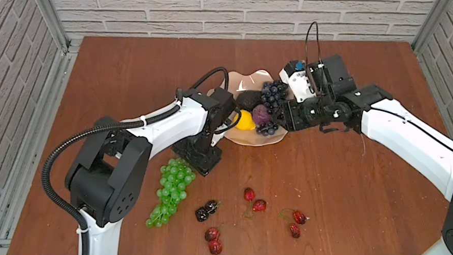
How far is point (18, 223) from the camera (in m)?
0.859
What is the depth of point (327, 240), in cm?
84.9
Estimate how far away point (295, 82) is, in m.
0.819
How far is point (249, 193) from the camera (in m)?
0.898
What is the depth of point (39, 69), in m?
1.135
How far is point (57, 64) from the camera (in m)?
1.233
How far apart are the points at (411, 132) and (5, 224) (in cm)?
91.3
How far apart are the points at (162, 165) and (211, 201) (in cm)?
14.6
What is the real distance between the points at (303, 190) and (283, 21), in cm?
55.7
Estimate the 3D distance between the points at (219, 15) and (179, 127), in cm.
63.9
